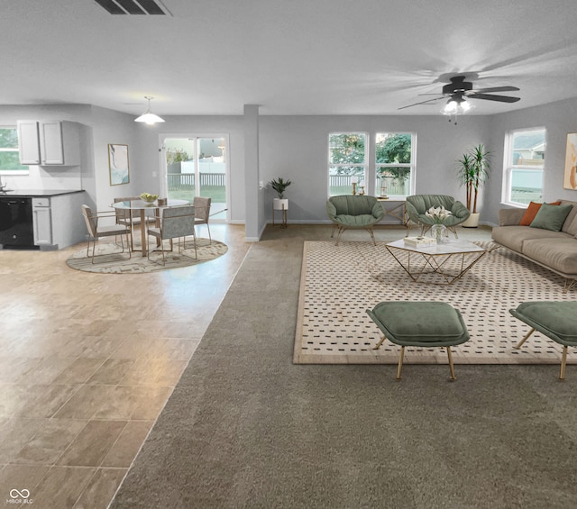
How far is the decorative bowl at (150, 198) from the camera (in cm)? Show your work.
Endpoints: (140, 195), (157, 199)
Real size ≈ 26.8 cm
Apparent size = √((157 - 140)² + (199 - 195)²) = 17 px
Focal length ≈ 520 px
Distance from the camera = focal length × real size / apparent size = 520 × 26.8 / 17 = 819.8 cm
